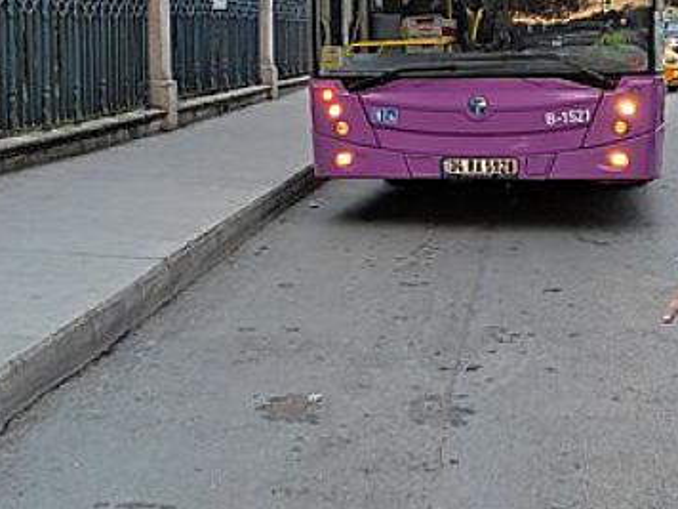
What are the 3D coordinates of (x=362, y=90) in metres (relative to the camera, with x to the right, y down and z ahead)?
(0.18, -1.23, 9.65)

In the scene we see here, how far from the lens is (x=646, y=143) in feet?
30.2

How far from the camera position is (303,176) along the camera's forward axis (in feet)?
39.1

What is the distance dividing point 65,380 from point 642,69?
5089 millimetres

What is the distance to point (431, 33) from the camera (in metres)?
9.72

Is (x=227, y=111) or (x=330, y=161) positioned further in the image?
(x=227, y=111)

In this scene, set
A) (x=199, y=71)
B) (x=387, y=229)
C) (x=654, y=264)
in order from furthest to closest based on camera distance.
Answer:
(x=199, y=71), (x=387, y=229), (x=654, y=264)

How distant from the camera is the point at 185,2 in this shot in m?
16.3

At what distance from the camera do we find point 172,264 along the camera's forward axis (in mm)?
7751

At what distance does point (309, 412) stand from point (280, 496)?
937mm

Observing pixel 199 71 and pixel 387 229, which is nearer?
pixel 387 229

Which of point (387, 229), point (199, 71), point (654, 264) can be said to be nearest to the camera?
point (654, 264)

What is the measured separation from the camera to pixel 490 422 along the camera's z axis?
5.21m

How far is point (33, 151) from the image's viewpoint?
11.7 meters

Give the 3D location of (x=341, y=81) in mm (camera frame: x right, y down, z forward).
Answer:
(22, -1318, 9742)

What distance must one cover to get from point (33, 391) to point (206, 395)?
29.1 inches

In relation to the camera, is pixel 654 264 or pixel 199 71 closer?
pixel 654 264

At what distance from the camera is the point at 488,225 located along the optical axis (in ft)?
32.9

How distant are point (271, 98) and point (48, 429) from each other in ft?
51.9

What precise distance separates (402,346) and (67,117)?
7304mm

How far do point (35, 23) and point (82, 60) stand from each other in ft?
3.89

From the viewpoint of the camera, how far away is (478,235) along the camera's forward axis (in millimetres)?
9623

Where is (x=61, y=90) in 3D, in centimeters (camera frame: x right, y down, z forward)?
(-268, -159, 1261)
